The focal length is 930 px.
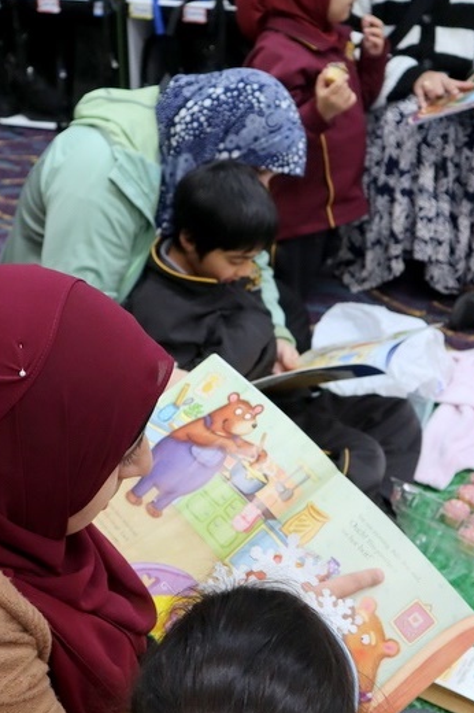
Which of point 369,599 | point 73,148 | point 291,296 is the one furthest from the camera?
point 291,296

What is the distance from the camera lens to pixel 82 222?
1849 mm

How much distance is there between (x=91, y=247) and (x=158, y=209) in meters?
0.20

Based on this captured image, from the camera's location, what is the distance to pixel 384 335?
103 inches

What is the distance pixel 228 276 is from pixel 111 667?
1.07m

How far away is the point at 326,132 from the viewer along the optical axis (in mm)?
2759

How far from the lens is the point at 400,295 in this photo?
3.13 metres

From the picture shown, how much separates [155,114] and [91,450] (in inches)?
48.8

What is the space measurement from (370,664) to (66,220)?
103 centimetres

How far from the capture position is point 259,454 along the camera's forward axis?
1.49 m

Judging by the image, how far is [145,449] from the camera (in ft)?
3.67

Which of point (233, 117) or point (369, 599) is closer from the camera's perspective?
point (369, 599)

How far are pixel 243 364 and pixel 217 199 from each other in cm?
36

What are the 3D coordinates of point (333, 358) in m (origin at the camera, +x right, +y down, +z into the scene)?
(0.21, 0.00, 1.99)

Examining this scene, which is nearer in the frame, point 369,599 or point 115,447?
point 115,447

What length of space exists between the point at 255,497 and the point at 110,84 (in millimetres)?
3378

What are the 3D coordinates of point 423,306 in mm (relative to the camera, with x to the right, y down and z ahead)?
(611, -164, 3071)

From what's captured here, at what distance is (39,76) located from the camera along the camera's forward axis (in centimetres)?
454

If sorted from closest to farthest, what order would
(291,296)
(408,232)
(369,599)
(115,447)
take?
1. (115,447)
2. (369,599)
3. (291,296)
4. (408,232)

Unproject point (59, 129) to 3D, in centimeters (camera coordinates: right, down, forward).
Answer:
(-86, -110, 450)

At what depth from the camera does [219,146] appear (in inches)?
79.4

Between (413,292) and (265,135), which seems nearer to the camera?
(265,135)

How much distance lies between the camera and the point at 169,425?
5.00ft
